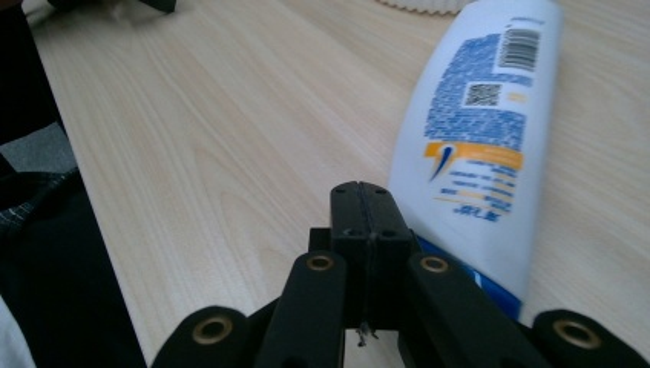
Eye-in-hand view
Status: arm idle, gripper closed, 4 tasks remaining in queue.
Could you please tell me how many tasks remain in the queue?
There are 4 tasks remaining in the queue.
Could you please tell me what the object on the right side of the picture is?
A white plastic bottle
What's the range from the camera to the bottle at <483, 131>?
The camera is 130 mm from the bottle at <483, 131>.
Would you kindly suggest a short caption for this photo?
Gripper above a light wooden tabletop
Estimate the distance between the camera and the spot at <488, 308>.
The depth is 56 mm.
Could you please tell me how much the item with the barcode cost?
I'm sorry, but I can't tell its price from the photo.
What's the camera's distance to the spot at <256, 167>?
That's 188 mm.
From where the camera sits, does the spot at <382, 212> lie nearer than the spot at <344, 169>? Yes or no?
Yes
